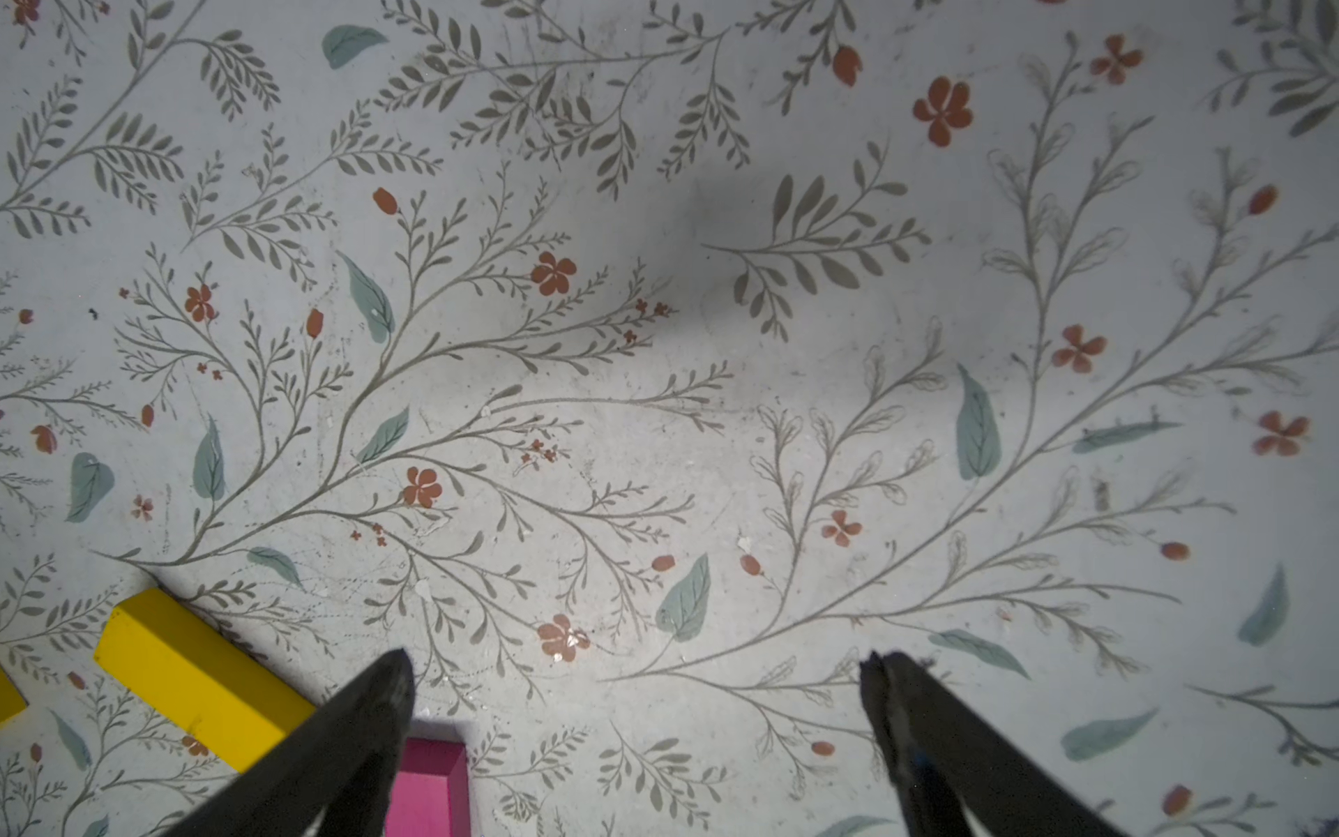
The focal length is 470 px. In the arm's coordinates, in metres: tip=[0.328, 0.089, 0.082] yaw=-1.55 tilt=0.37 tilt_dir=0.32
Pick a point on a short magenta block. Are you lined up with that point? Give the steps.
Short magenta block: at (429, 794)
Spot straight below the gripper: (677, 538)
Gap right in the image ≈ -0.092 m
Gap up in the image ≈ -0.095 m
Image right, in the arm's axes = (cos(yaw), sin(yaw)) = (cos(-1.55), sin(-1.55)) = (0.021, -1.000)
Image up, in the arm's axes = (-sin(yaw), cos(yaw)) = (1.000, 0.021)
Move = gap right · image right + gap up · image up = -0.092 · (0.021, -1.000) + (-0.095) · (1.000, 0.021) = (-0.097, 0.090) m
Target = tip + move = (0.328, 0.089) + (-0.097, 0.090) = (0.231, 0.179) m
Distance to move = √((-0.097)² + 0.090²) = 0.132 m
Lined up (within 0.02 m)? 0.132 ≥ 0.02, so no
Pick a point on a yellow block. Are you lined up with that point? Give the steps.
Yellow block: at (211, 690)
Spot straight below the gripper: (677, 538)
Gap right in the image ≈ -0.179 m
Gap up in the image ≈ -0.061 m
Image right, in the arm's axes = (cos(yaw), sin(yaw)) = (cos(-1.55), sin(-1.55)) = (0.021, -1.000)
Image up, in the arm's axes = (-sin(yaw), cos(yaw)) = (1.000, 0.021)
Move = gap right · image right + gap up · image up = -0.179 · (0.021, -1.000) + (-0.061) · (1.000, 0.021) = (-0.065, 0.178) m
Target = tip + move = (0.328, 0.089) + (-0.065, 0.178) = (0.263, 0.267) m
Distance to move = √((-0.065)² + 0.178²) = 0.189 m
Lined up (within 0.02 m)? 0.189 ≥ 0.02, so no
